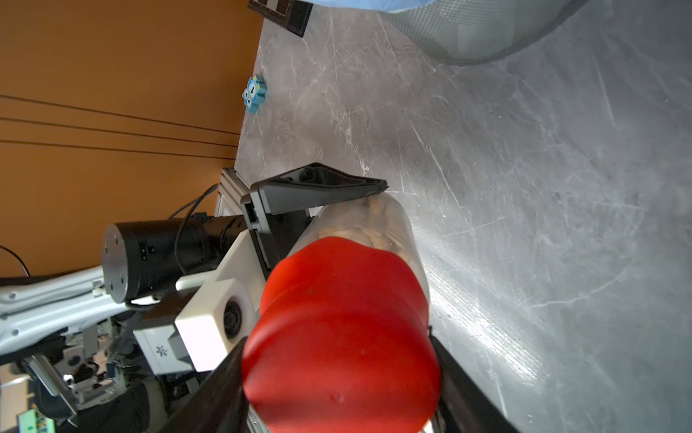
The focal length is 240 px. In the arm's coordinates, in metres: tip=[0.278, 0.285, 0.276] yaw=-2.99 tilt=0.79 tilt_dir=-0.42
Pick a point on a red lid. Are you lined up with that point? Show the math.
Red lid: pixel (337, 337)
Spot straight below the gripper: (340, 349)
Gap right in the picture ≈ 0.016 m
Gap up in the picture ≈ 0.019 m
Picture right, in the arm's axes = (cos(yaw), sin(yaw)) = (cos(-2.99), sin(-2.99)) = (-0.989, -0.151)
Picture up, in the arm's axes = (-sin(yaw), cos(yaw)) = (0.151, -0.989)
Move = gap right · picture right + gap up · picture up = 0.016 · (-0.989, -0.151) + 0.019 · (0.151, -0.989) = (-0.013, -0.021) m
Goal = tip + move = (0.278, 0.285) + (-0.013, -0.021) = (0.265, 0.264) m
Length of the move = √((-0.013)² + (-0.021)²) = 0.025 m
Lined up (within 0.02 m)? 0.025 ≥ 0.02, so no
